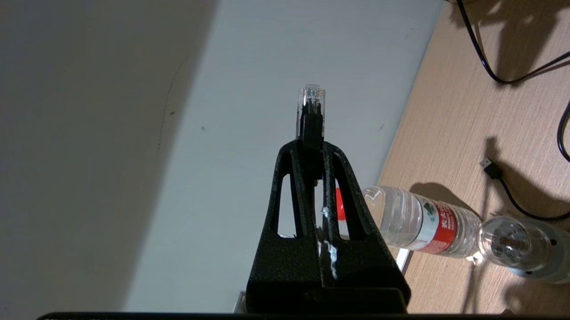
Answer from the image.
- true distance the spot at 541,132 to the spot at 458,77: 6 inches
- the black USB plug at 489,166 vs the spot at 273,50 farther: the spot at 273,50
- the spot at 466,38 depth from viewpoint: 18 inches
